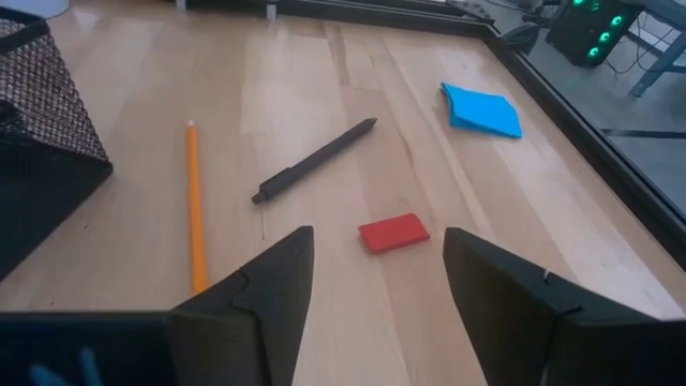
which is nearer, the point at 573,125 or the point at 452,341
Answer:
the point at 452,341
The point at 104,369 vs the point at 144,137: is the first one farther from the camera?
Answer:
no
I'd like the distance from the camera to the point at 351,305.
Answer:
about 20.0 centimeters
